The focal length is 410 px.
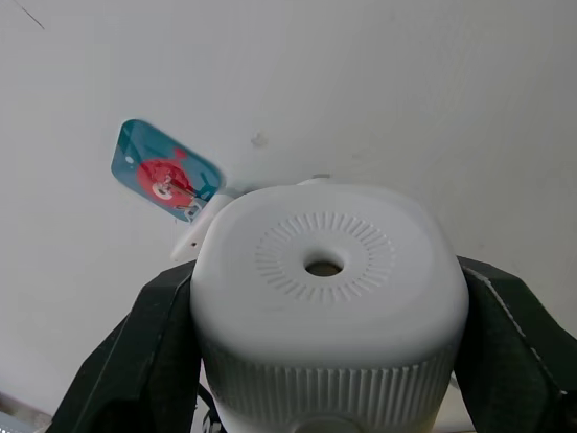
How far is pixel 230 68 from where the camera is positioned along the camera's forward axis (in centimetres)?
23.5

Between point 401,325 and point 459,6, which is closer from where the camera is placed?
point 401,325

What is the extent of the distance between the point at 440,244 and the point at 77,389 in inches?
2.85

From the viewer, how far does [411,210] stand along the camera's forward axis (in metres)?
0.096

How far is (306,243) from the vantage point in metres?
0.091

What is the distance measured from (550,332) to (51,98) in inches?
13.11

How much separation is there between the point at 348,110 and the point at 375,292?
0.556 feet

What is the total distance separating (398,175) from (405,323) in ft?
0.615

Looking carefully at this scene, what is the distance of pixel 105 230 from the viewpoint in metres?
0.398

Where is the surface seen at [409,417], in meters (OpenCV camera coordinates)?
(0.023, 0.039, 0.078)

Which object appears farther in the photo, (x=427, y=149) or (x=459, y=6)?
(x=427, y=149)

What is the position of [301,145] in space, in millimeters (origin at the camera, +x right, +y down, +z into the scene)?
(8, -44, 256)

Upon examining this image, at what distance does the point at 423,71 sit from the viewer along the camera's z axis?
0.664 feet

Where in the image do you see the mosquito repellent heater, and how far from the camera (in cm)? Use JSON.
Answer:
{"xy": [330, 295], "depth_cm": 7.7}

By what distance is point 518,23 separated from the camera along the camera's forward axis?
0.175m

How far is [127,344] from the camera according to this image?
2.52 inches

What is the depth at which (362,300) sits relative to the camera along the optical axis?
0.249 ft

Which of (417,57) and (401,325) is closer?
(401,325)
